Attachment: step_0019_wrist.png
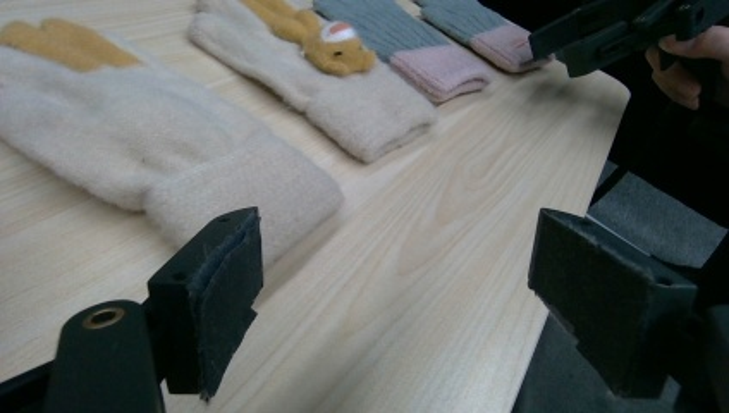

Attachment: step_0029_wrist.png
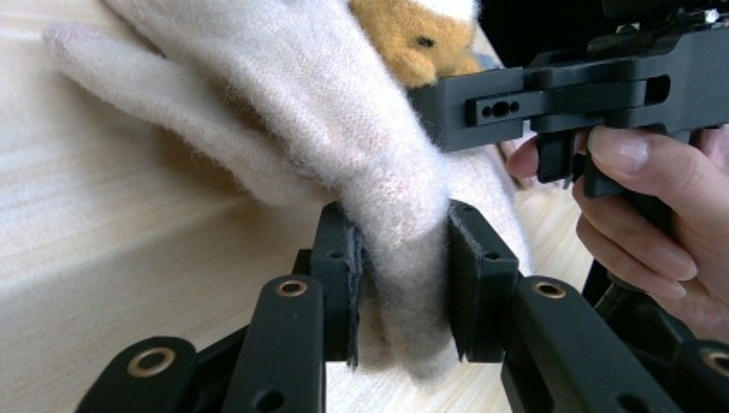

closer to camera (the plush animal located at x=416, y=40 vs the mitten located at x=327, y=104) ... The mitten
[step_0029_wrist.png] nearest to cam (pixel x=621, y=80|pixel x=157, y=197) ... Pixel x=621, y=80
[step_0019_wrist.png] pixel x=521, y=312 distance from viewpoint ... 7 inches
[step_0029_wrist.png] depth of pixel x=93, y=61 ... 4 inches
